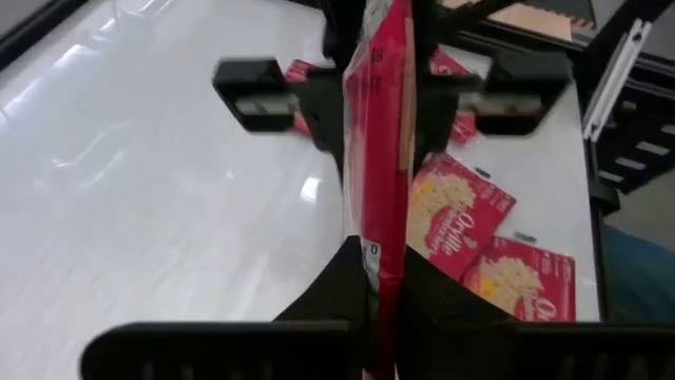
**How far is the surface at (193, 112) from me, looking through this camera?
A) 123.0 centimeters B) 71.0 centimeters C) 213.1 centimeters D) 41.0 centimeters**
D

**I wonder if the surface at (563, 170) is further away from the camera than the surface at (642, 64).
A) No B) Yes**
A

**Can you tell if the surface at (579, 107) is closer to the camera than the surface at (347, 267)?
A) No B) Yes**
A

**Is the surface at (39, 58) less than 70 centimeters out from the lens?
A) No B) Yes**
B

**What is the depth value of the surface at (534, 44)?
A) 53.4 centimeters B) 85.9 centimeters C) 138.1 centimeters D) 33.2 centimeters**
A

